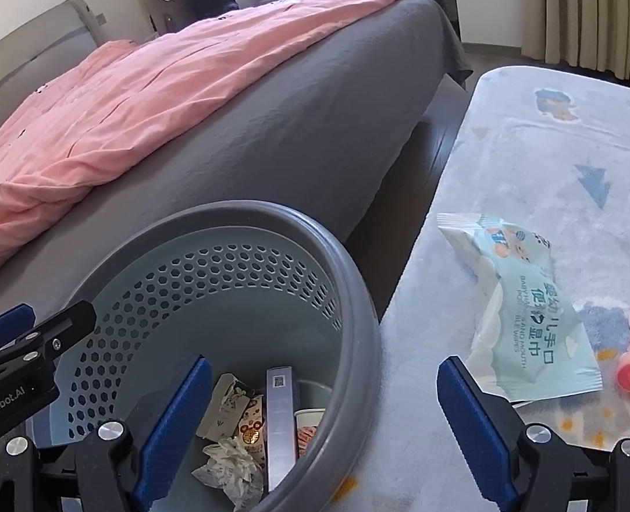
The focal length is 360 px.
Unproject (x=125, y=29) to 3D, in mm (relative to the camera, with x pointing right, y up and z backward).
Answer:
(-1406, 1670, -1969)

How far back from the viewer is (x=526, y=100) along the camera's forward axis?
12.38 inches

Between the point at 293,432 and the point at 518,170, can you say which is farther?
the point at 293,432

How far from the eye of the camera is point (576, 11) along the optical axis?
3.288ft

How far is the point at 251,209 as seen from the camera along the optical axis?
0.26 metres

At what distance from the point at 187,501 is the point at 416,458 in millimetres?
288

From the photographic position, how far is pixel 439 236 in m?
0.22

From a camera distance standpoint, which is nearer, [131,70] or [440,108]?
[131,70]

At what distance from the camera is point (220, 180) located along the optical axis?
368 millimetres

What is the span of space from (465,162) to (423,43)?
679 mm

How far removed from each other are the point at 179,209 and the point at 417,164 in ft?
2.84

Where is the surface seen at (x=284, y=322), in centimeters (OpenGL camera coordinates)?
(-3.0, -6.5, -34.8)

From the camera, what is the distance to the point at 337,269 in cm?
19.6

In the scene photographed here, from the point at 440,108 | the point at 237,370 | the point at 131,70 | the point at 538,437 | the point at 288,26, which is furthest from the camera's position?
the point at 440,108

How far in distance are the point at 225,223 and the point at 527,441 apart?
25.9 centimetres

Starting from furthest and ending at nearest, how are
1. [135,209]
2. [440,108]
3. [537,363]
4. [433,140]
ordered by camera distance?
[440,108], [433,140], [135,209], [537,363]

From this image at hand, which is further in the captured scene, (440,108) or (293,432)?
(440,108)

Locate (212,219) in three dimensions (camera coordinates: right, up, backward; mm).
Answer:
(-83, 30, -282)

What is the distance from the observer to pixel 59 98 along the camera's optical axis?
50.53 inches

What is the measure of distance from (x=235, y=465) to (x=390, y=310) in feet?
0.86

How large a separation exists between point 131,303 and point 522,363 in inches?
12.25

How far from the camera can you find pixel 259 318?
14.05 inches

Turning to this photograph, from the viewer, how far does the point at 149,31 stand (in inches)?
84.83
